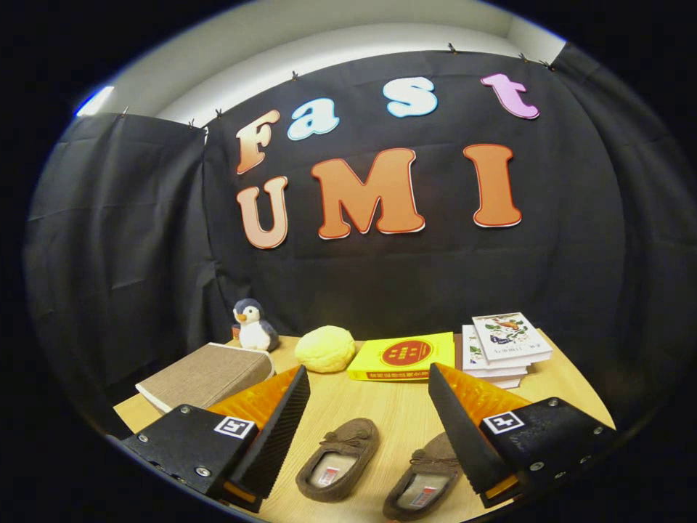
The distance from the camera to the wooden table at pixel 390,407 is 0.41 m.
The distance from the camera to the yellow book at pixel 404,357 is 0.54 m.
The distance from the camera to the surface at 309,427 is 0.37 m.
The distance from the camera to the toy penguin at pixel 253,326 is 0.71 m.
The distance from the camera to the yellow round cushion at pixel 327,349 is 0.57 m.
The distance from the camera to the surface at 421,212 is 0.71 m.
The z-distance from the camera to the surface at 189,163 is 1.07 m.
